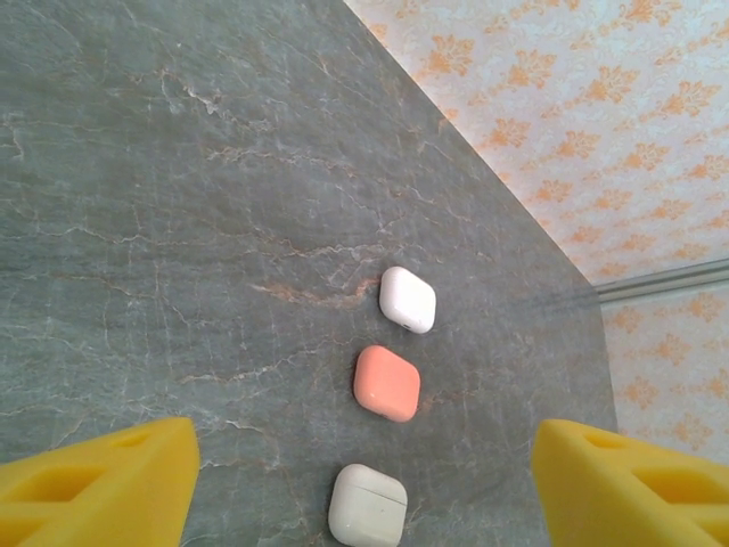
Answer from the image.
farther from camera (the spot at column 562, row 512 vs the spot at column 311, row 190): spot at column 311, row 190
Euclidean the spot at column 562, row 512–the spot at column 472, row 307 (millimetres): 396
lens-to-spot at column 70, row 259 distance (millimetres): 200
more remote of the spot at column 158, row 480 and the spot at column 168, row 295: spot at column 168, row 295
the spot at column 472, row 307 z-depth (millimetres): 468
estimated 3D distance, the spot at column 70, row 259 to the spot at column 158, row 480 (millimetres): 160
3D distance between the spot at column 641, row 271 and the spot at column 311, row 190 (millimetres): 768
